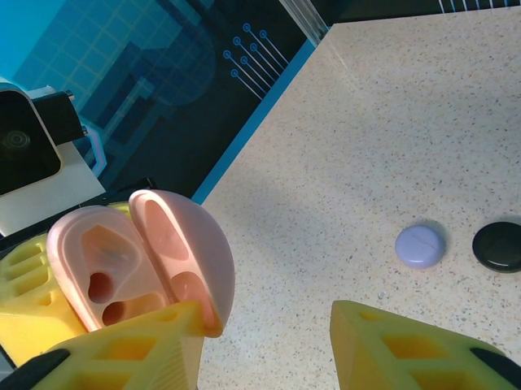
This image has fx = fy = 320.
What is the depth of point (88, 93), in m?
0.61
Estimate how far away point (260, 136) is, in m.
0.70
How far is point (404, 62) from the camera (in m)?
0.51
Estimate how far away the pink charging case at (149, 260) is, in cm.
8.6
